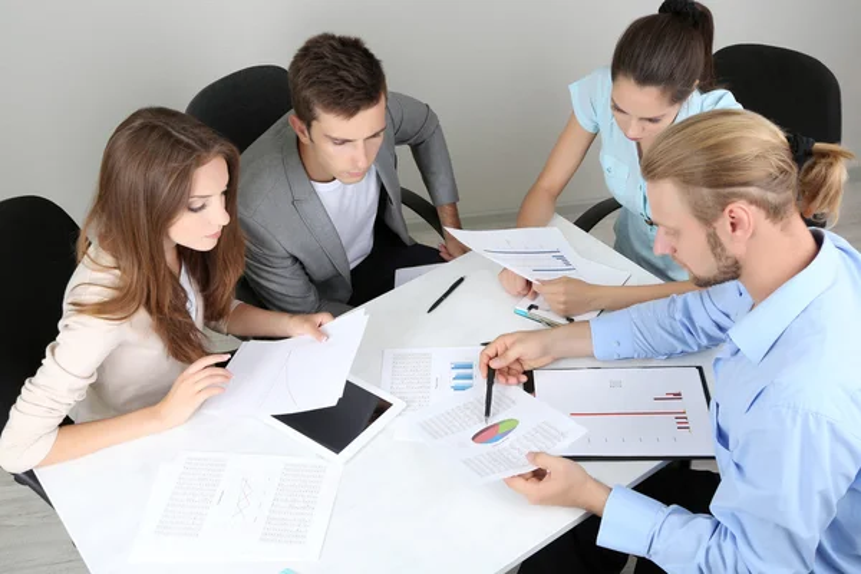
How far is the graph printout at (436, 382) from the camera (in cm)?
150.5
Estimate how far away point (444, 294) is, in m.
1.719
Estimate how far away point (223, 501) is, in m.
1.252
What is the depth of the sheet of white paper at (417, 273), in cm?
198.5
